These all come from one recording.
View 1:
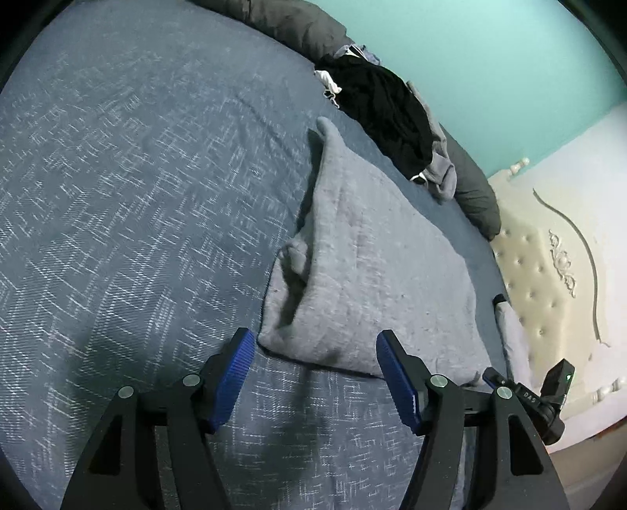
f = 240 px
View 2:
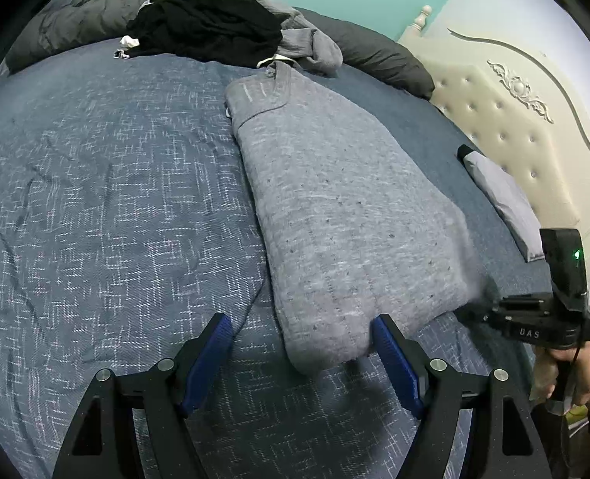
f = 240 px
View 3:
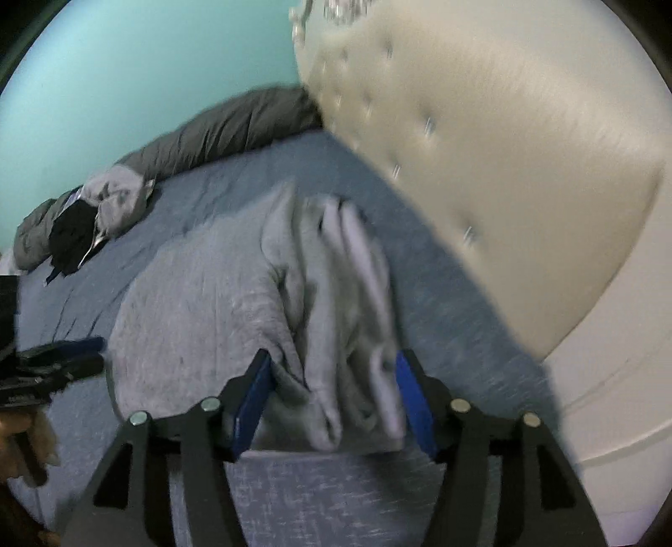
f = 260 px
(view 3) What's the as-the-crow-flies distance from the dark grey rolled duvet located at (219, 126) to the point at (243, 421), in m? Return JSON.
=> {"value_m": 0.904}
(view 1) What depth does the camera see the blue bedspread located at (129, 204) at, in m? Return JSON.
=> {"value_m": 0.111}
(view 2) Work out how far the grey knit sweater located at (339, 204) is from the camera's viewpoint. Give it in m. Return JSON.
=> {"value_m": 0.157}
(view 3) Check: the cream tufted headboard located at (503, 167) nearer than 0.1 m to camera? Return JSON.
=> {"value": false}
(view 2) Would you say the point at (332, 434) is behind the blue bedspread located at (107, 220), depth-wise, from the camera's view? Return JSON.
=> {"value": false}
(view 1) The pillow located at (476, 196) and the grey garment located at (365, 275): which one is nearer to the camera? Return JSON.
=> {"value": "grey garment"}
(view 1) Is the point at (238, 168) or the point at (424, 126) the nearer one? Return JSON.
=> {"value": "point at (238, 168)"}
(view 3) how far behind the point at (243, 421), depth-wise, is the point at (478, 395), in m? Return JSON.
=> {"value_m": 0.110}
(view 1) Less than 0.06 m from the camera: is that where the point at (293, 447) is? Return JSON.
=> {"value": false}
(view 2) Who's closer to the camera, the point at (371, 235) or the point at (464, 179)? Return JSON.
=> {"value": "point at (371, 235)"}
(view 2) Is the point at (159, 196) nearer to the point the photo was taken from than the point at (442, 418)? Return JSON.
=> {"value": false}
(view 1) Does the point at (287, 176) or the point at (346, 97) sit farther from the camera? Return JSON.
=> {"value": "point at (346, 97)"}
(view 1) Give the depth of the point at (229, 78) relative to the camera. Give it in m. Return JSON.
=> {"value_m": 0.240}
